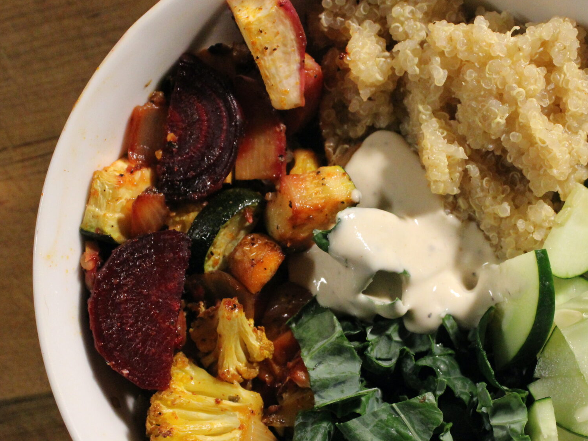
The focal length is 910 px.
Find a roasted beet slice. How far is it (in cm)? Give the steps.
Position in the image: (141, 307)
Opposite edges: (129, 379), (151, 234)
Apparent span = √((151 - 129)² + (379 - 234)²) = 147 px
True span ≈ 4.2 cm
Depth = focal length × true span / apparent span = 910 × 4.2 / 147 = 26.0 cm
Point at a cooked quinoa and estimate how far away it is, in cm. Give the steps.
Position in the image: (463, 97)
Opposite edges: (315, 10), (587, 173)
Apparent span = √((587 - 315)² + (173 - 10)²) = 317 px
True span ≈ 9.2 cm
Depth = focal length × true span / apparent span = 910 × 9.2 / 317 = 26.4 cm
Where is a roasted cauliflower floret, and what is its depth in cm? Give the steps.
Position in the image: (202, 422)
Opposite edges: (148, 437), (263, 404)
Apparent span = √((263 - 148)² + (437 - 404)²) = 120 px
True span ≈ 3.4 cm
Depth = focal length × true span / apparent span = 910 × 3.4 / 120 = 25.8 cm
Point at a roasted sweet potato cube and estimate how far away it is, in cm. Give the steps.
Position in the image: (307, 205)
Opposite edges: (270, 235), (346, 173)
Apparent span = √((346 - 270)² + (235 - 173)²) = 98 px
True span ≈ 2.9 cm
Depth = focal length × true span / apparent span = 910 × 2.9 / 98 = 26.9 cm
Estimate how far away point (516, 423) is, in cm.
25.9
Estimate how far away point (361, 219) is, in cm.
26.8
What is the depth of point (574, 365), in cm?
25.9
